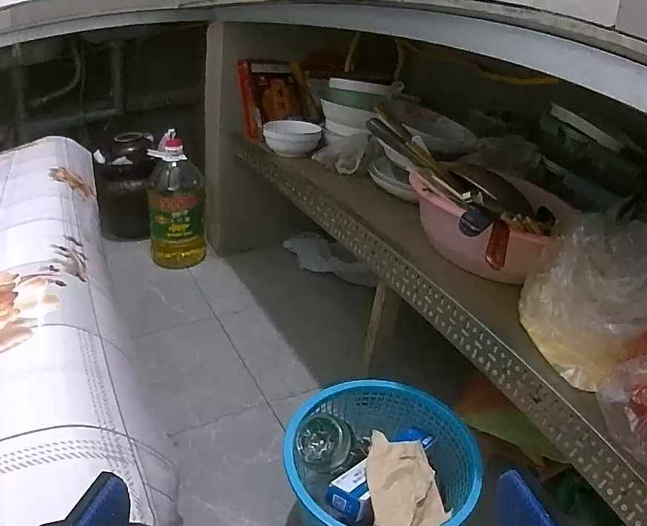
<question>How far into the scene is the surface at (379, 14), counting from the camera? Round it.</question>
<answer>0.51 meters</answer>
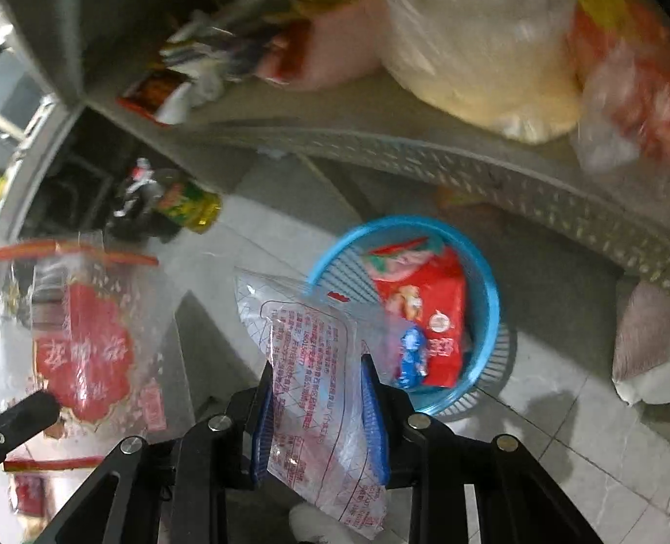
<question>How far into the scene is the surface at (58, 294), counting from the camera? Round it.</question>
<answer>0.11 meters</answer>
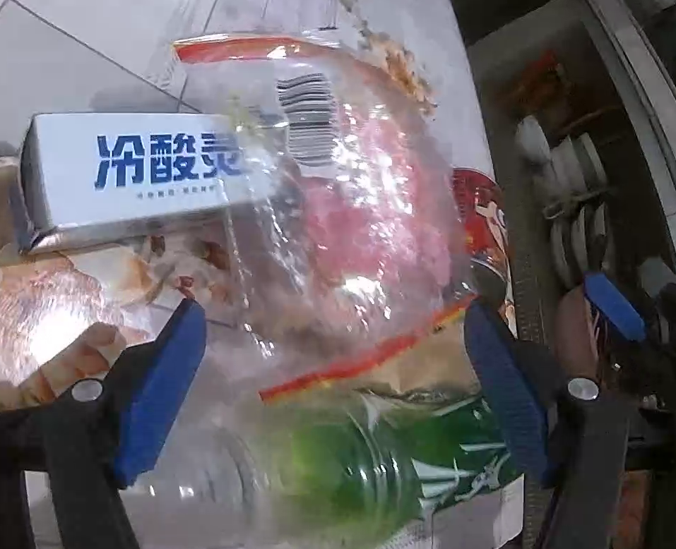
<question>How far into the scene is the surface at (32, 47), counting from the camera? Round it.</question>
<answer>0.13 meters</answer>
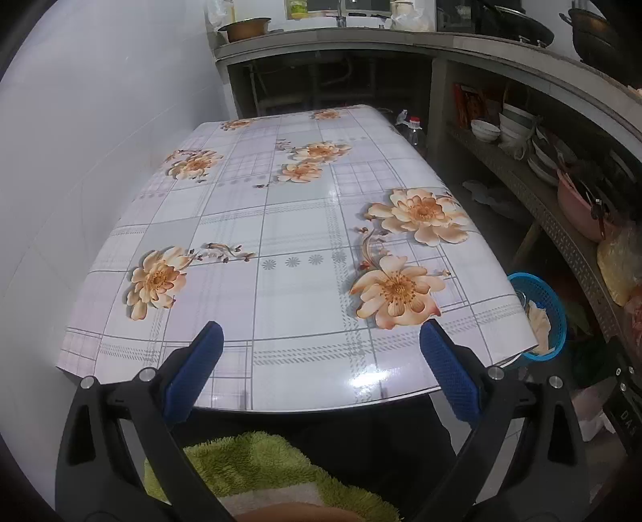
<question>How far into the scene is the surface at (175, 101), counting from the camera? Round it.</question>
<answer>0.55 meters</answer>
